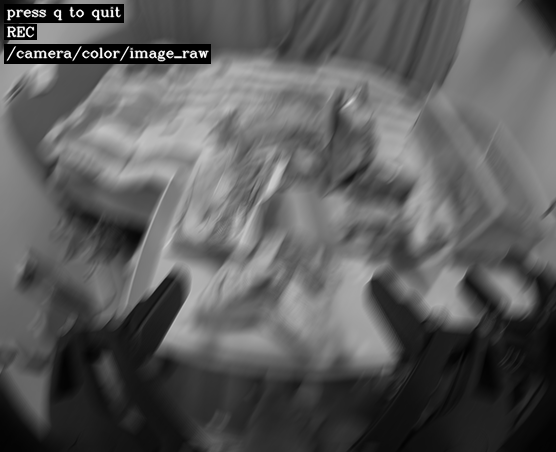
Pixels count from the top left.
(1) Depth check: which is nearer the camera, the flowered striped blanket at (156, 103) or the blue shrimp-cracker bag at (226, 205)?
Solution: That's the blue shrimp-cracker bag.
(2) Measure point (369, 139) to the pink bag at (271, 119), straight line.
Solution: Estimated: 13.9 cm.
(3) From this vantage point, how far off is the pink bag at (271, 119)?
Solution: Close to 28.6 cm.
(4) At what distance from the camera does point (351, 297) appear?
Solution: Looks like 22.0 cm.
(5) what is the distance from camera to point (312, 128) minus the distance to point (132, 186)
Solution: That's about -17.5 cm.
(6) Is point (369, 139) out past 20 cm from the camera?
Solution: Yes
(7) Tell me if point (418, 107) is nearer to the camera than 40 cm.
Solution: No
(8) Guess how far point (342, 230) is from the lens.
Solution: It's roughly 23.3 cm from the lens.
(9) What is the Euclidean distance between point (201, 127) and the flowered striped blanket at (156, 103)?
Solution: That's roughly 34.6 cm.
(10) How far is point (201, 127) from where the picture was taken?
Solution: Roughly 63.3 cm.
